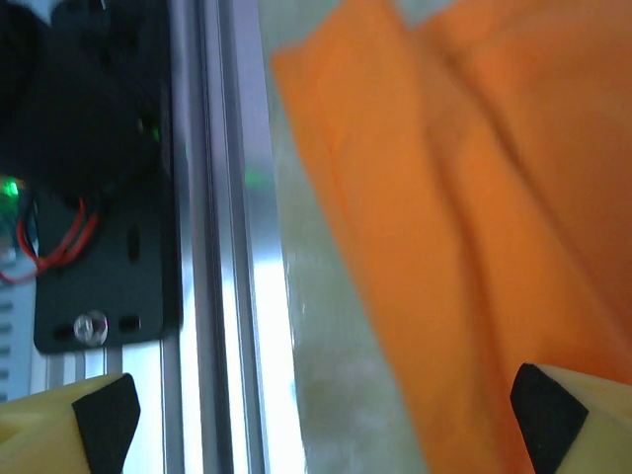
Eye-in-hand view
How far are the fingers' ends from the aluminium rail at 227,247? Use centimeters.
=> 9.7 cm
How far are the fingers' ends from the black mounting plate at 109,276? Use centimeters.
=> 13.0 cm
